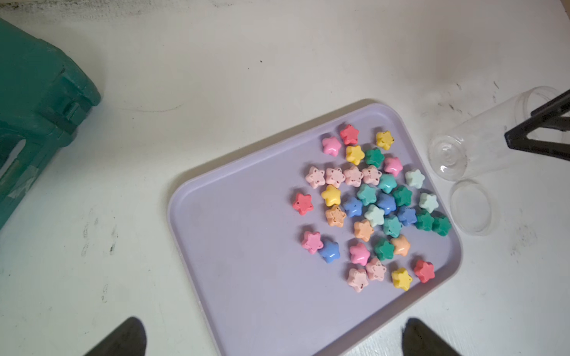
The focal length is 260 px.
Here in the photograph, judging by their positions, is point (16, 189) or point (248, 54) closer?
point (16, 189)

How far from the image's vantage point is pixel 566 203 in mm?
400

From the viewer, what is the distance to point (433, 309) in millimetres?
315

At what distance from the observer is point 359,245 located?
301 millimetres

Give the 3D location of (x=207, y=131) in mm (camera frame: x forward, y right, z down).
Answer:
(296, -89, -50)

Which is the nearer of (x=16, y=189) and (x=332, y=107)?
(x=16, y=189)

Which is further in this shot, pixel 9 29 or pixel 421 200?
pixel 421 200

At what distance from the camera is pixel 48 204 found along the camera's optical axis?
0.797 ft

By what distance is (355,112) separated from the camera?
0.334 metres

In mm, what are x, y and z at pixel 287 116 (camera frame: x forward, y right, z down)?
(323, 2, -71)

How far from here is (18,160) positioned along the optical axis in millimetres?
214

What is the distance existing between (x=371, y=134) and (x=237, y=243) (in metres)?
0.212

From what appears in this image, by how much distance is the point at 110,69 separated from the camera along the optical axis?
28.5cm

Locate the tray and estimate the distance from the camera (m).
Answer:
[245, 275], 0.271 m

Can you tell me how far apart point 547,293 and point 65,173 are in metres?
0.603

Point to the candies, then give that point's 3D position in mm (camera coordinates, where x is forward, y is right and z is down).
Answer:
[374,215], at (307, 104, 42)

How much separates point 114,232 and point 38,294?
0.258 feet

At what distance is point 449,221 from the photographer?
0.326 meters

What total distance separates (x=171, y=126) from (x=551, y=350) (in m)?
0.540
